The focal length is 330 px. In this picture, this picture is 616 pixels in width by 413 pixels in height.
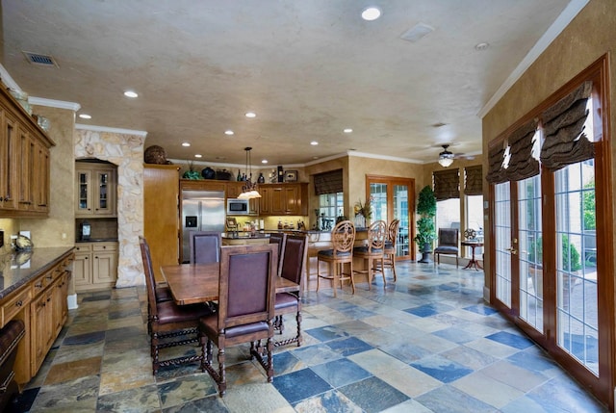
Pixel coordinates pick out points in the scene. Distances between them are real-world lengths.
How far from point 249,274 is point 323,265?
356 centimetres

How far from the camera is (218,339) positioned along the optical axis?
2.28 meters

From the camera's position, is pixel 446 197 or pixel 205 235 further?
pixel 446 197

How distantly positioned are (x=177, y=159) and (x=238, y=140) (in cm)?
287

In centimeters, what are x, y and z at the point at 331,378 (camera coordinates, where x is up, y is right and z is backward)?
(-134, 18, -258)

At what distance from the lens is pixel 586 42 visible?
2275 mm

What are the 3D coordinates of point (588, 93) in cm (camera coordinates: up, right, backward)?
(73, 181, -214)

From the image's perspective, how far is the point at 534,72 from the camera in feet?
10.1

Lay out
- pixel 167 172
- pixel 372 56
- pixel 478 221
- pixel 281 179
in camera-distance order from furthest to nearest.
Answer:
pixel 281 179 > pixel 478 221 > pixel 167 172 > pixel 372 56

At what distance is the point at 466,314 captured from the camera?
4219 mm

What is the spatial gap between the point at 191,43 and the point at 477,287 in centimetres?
561

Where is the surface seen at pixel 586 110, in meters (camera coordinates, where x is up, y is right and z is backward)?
(0.63, 1.81, -2.16)

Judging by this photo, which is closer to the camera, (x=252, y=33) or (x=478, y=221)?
(x=252, y=33)

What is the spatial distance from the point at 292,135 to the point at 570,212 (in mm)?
4434

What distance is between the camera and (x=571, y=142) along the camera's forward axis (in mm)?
2295

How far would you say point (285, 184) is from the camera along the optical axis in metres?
9.31

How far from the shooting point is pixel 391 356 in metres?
2.98

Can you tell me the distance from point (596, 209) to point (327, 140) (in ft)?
15.8

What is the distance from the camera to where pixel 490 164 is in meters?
4.36

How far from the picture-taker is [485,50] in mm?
3051

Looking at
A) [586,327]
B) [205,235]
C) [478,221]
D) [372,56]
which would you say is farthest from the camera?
[478,221]

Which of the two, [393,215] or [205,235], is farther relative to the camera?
[393,215]

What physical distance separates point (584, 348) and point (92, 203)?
6.94m
